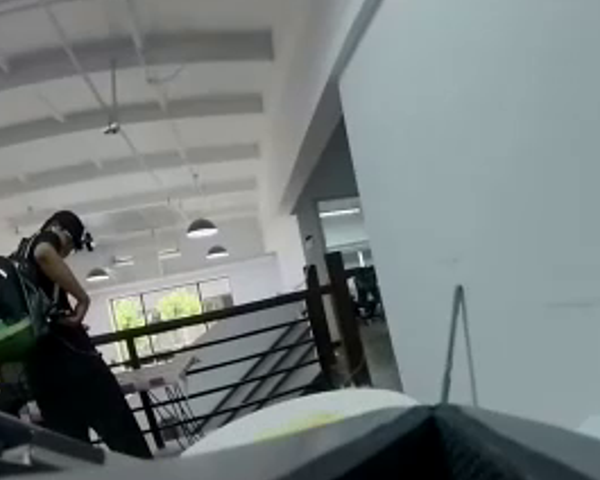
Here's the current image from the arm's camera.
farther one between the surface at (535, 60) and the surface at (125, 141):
The surface at (125, 141).
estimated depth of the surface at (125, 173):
5.40 metres.
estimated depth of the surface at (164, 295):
6.25 metres.
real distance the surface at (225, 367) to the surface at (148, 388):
0.91 metres.
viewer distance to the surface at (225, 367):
2.71 metres.
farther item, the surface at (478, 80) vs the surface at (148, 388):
The surface at (148, 388).
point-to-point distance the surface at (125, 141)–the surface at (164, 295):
2.67 metres.
